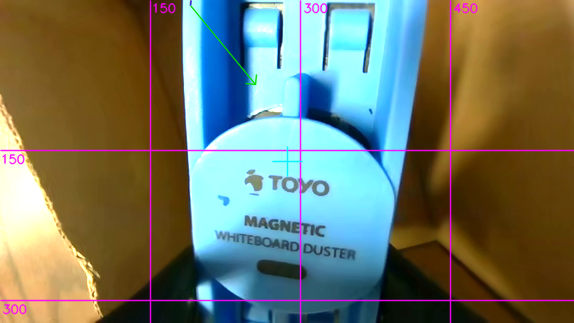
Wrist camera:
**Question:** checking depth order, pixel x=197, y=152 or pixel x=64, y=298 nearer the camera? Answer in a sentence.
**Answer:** Comparing how far pixel x=197, y=152 and pixel x=64, y=298 are from the camera, the nearer is pixel x=197, y=152.

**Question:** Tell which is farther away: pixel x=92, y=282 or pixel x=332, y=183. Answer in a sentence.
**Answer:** Comparing pixel x=332, y=183 and pixel x=92, y=282, the more distant object is pixel x=92, y=282.

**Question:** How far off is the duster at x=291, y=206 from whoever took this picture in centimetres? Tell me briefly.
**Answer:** The duster at x=291, y=206 is at a depth of 6.8 centimetres.

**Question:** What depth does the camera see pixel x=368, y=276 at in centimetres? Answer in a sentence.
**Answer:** From where the picture was taken, pixel x=368, y=276 is about 7.0 centimetres away.

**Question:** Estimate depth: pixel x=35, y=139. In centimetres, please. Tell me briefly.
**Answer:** Judging by eye, pixel x=35, y=139 is 7.9 centimetres from the camera.

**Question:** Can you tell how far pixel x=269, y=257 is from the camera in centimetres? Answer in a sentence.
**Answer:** In this image, the depth of pixel x=269, y=257 is roughly 7.3 centimetres.

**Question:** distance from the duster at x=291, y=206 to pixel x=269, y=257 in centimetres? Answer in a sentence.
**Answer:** The 3D distance between the duster at x=291, y=206 and pixel x=269, y=257 comes to 1.6 centimetres.

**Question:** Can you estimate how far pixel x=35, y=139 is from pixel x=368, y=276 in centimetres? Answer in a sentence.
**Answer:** The real-world distance between pixel x=368, y=276 and pixel x=35, y=139 is approximately 9.5 centimetres.

